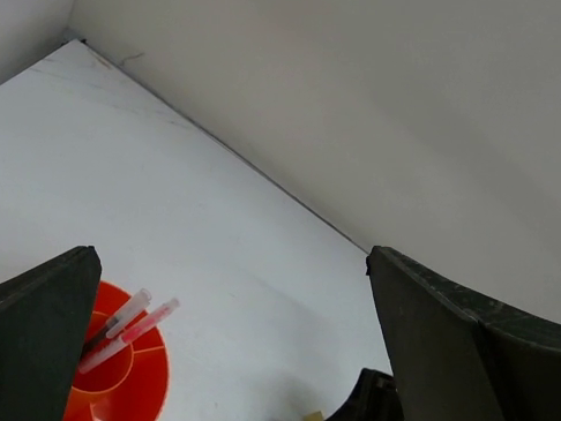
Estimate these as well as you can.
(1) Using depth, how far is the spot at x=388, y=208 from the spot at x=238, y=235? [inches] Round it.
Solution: around 12 in
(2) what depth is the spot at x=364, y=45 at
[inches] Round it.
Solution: around 26 in
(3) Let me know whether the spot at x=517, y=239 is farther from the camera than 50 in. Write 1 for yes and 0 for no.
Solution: 0
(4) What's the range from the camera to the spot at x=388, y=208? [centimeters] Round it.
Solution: around 83 cm
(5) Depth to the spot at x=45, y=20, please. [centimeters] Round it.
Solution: around 63 cm
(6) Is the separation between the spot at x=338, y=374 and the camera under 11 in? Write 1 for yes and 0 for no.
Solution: 0
